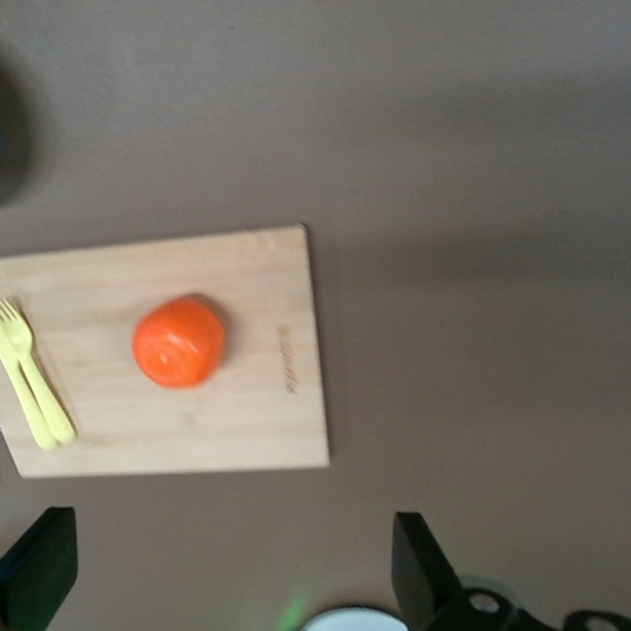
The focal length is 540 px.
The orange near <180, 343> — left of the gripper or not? Yep.
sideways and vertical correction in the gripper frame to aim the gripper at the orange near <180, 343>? It's 2.3 inches left and 1.4 inches up.
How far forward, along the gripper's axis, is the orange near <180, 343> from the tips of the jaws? Roughly 10.1 inches ahead of the tips.
